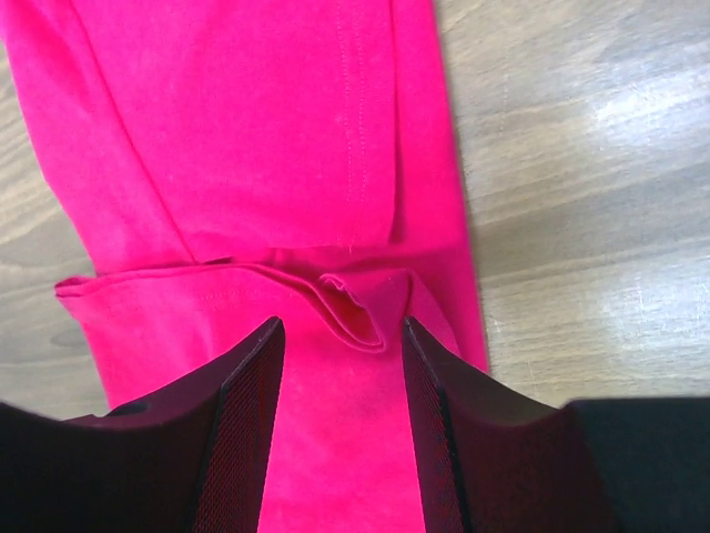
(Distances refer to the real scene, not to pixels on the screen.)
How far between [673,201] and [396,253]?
0.357 ft

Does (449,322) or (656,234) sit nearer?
(656,234)

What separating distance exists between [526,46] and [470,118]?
0.03 meters

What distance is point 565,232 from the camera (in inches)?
6.91

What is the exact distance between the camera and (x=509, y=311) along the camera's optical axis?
0.630 ft

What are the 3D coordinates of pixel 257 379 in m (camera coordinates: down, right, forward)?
(0.028, -0.025, 0.110)

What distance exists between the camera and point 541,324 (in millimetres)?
188

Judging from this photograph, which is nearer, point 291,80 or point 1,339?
point 291,80

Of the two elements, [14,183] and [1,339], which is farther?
[1,339]

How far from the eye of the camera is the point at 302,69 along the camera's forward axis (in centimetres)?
19.3

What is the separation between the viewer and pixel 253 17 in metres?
0.20

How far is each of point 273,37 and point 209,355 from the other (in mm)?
164

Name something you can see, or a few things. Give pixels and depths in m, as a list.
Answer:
- shirt (255, 133): 0.210 m

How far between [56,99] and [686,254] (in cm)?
31.0

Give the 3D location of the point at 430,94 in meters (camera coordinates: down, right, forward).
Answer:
(-0.072, 0.030, 0.179)

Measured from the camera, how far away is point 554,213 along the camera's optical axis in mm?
175

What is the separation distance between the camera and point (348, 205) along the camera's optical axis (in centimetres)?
20.1

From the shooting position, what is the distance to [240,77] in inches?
8.07
